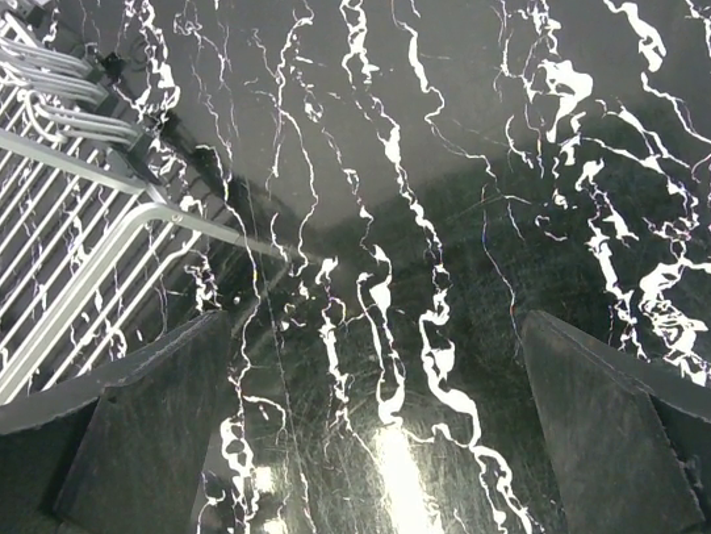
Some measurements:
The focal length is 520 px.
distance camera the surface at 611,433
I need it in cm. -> 9.2 cm
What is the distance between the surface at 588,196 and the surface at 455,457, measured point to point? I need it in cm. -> 18.3 cm
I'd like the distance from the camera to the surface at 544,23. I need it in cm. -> 34.2 cm
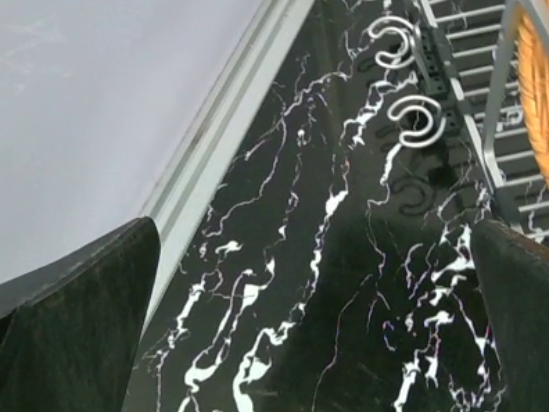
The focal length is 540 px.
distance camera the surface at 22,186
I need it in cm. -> 42.9 cm
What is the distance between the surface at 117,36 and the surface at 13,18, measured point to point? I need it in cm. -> 10.5 cm
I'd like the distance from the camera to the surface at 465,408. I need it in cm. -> 39.6 cm
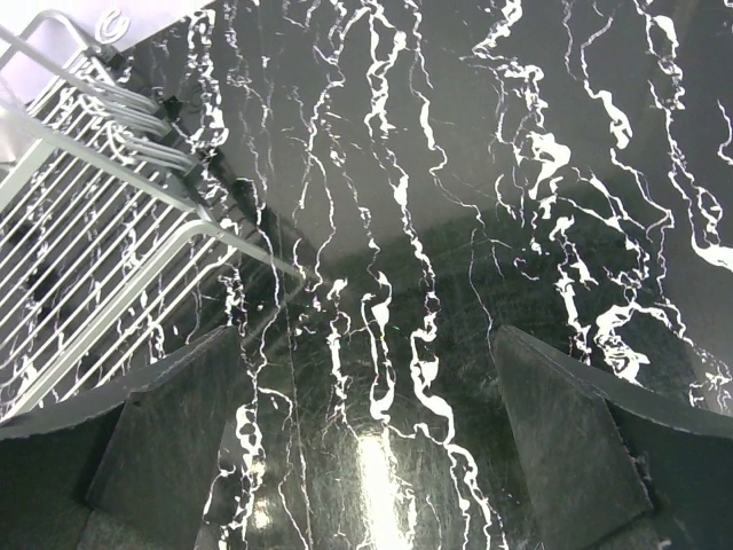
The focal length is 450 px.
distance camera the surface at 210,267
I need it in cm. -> 45.8 cm
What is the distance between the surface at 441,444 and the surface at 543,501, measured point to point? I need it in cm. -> 23.4 cm
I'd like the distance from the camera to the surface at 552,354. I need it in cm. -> 11.3 cm
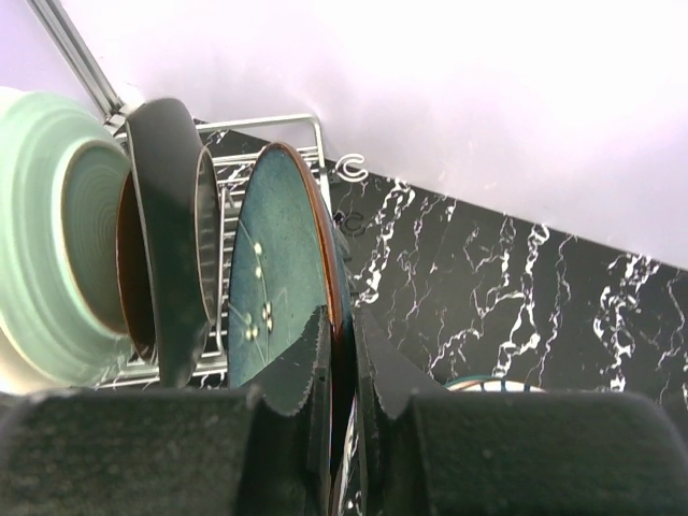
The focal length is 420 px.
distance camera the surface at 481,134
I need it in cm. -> 53.6 cm
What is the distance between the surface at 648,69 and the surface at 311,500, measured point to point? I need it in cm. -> 49.0 cm
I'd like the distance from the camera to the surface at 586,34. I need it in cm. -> 39.2 cm
